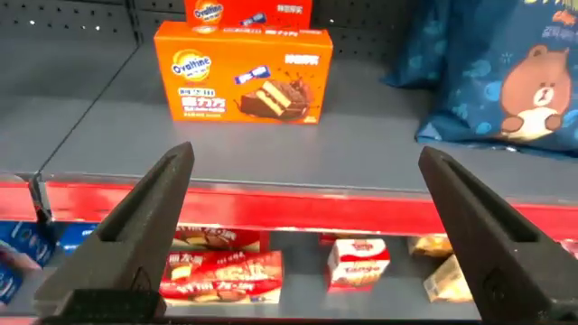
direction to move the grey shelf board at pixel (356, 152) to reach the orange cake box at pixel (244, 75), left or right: left
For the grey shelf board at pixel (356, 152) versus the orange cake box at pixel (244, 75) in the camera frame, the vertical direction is down.
